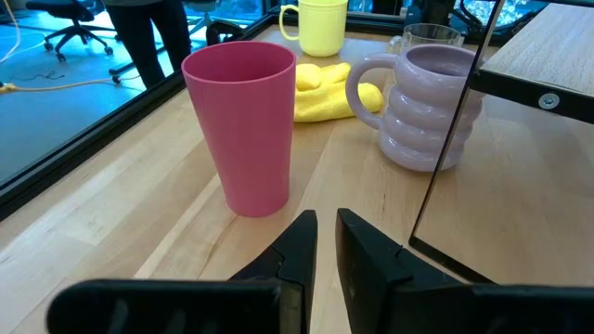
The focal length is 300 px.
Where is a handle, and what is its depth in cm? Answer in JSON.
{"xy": [382, 59], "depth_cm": 28.9}
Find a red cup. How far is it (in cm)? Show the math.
Position in the image: (238, 72)
Opposite edges: (238, 42), (238, 213)
Size in the image = 213 - 42 = 171 px
True size: about 14.2 cm
Depth = focal length * true size / size in the image = 300 * 14.2 / 171 = 24.9 cm
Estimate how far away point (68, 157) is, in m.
0.31
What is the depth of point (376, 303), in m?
0.07
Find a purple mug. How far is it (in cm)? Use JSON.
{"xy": [421, 84], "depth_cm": 25.0}
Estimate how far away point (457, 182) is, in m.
0.30
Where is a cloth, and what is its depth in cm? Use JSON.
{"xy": [320, 82], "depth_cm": 43.1}
